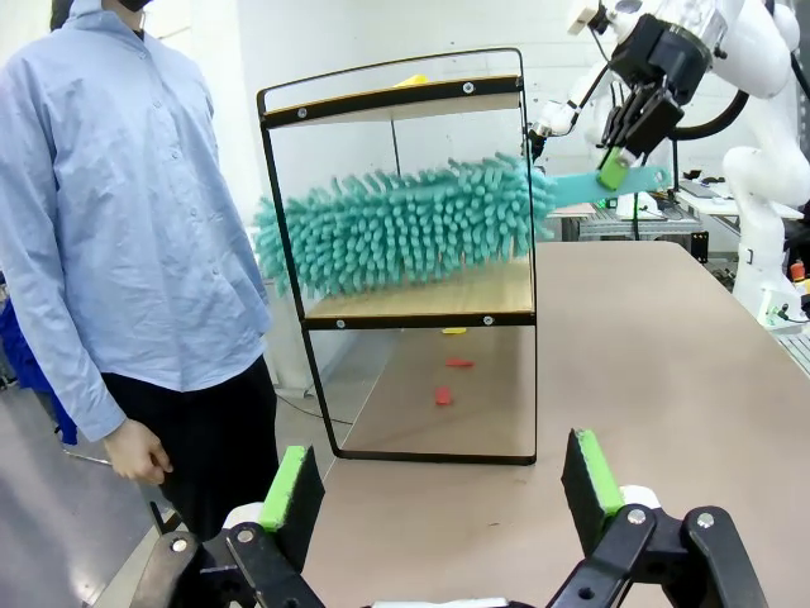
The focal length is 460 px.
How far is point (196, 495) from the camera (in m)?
0.635
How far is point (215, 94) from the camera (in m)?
1.708
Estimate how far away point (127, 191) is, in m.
0.477
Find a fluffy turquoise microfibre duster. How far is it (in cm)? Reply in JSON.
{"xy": [384, 231], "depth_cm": 37.9}
